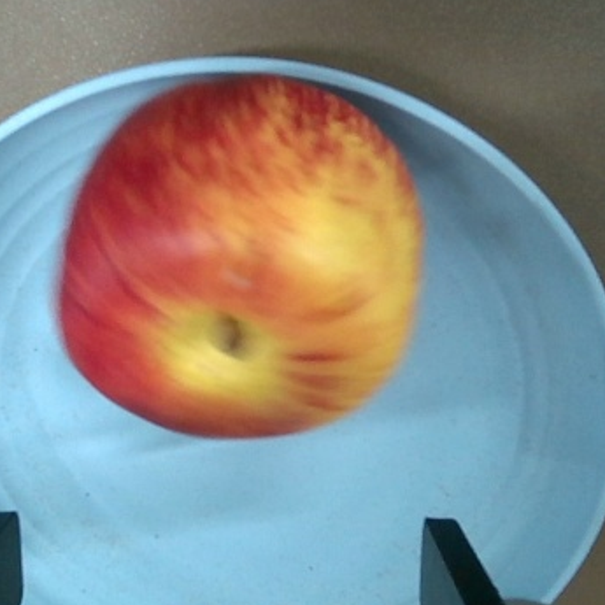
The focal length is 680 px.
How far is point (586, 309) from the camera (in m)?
0.162
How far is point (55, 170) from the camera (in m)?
0.166
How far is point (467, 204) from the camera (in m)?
0.162
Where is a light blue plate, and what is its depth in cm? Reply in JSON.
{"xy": [237, 577], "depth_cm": 21.8}
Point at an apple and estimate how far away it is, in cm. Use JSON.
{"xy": [242, 265], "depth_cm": 11.3}
